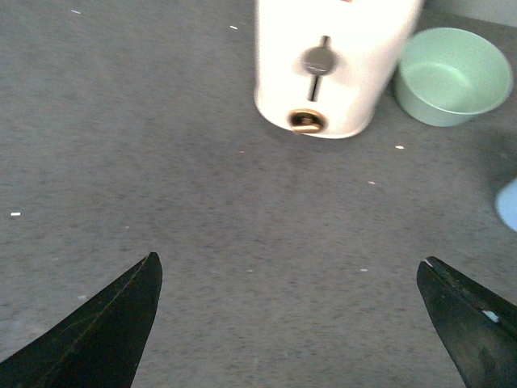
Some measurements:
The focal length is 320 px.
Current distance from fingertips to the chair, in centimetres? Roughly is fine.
not in this picture

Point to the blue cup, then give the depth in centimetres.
column 508, row 206, 32 centimeters

